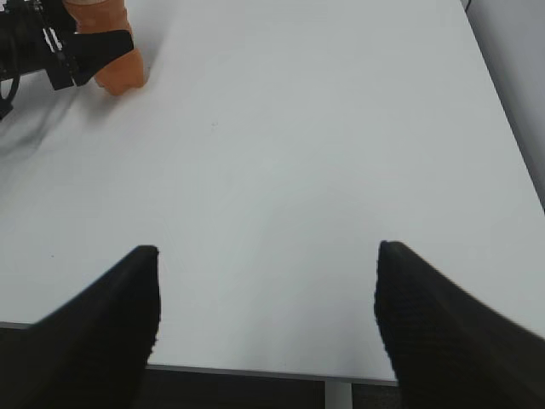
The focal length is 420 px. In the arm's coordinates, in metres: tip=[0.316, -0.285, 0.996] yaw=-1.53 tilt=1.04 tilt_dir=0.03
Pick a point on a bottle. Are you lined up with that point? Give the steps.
Bottle: at (95, 16)
Where the gripper would land, going straight down: (260, 406)
Error right in the picture ≈ -0.164 m
Error up in the picture ≈ 0.335 m
Picture right, in the arm's axes = (cos(yaw), sin(yaw)) = (cos(-1.53), sin(-1.53)) = (0.041, -0.999)
Picture up, in the arm's axes = (-sin(yaw), cos(yaw)) = (0.999, 0.041)
Move = error right · picture right + error up · picture up = -0.164 · (0.041, -0.999) + 0.335 · (0.999, 0.041) = (0.328, 0.178) m
New position = tip + move = (0.316, -0.285) + (0.328, 0.178) = (0.644, -0.107) m
Distance to move = √(0.328² + 0.178²) = 0.373 m
Lined up (within 0.02 m)? 0.373 ≥ 0.02, so no
